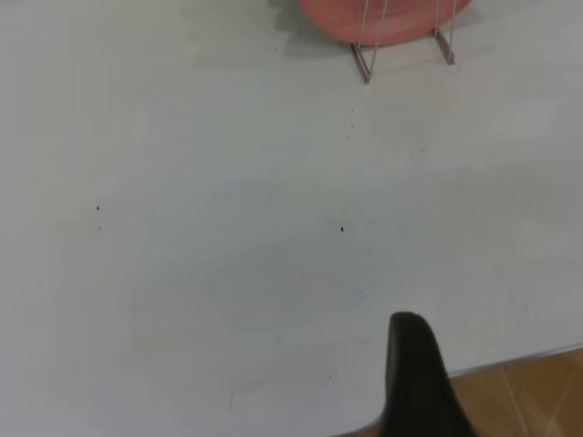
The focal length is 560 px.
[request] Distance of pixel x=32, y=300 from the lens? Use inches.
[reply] 17.9
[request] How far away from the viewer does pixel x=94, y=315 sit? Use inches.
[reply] 17.6
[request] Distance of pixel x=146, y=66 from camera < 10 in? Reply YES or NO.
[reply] NO.
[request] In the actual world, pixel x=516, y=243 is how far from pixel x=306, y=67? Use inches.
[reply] 10.0
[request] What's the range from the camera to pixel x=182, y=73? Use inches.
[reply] 21.6
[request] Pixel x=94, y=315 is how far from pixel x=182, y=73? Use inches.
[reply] 9.8
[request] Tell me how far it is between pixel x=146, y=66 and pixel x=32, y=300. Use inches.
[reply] 9.8
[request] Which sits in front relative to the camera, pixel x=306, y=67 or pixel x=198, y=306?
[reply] pixel x=198, y=306
